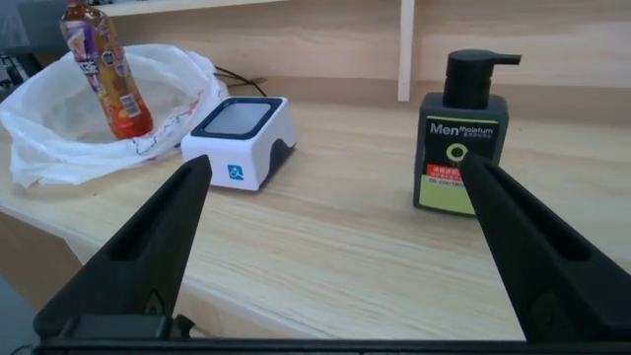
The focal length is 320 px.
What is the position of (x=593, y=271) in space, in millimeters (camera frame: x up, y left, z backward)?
(-20, -61, -70)

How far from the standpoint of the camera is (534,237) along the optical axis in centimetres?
7.9

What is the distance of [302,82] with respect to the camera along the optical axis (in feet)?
2.246

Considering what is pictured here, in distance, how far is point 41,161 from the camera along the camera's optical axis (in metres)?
0.435

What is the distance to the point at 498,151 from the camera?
252 millimetres

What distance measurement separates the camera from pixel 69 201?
0.403 meters

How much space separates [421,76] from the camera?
0.589 m

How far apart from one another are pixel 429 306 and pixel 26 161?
0.531m

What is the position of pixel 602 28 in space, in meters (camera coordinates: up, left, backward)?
(0.211, -0.401, -0.446)

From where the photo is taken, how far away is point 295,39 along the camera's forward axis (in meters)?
0.674

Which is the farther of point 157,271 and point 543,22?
point 543,22

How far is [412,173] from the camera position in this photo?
374 millimetres

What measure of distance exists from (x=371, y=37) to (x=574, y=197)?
1.424 ft

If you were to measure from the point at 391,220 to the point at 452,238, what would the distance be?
56 millimetres

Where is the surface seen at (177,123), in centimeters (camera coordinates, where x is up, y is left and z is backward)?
(8.0, 19.8, -46.2)

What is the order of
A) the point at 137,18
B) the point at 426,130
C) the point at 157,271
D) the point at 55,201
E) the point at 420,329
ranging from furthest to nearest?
1. the point at 137,18
2. the point at 55,201
3. the point at 426,130
4. the point at 420,329
5. the point at 157,271

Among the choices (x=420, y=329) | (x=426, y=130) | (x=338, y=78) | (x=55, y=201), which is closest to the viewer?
(x=420, y=329)

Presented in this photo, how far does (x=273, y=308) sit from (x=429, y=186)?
0.169 meters

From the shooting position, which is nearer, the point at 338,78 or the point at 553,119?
the point at 553,119

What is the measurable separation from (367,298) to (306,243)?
80 mm

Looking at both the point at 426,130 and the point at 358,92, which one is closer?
the point at 426,130

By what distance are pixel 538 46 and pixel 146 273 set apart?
60.7 cm

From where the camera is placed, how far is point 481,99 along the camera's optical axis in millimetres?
245
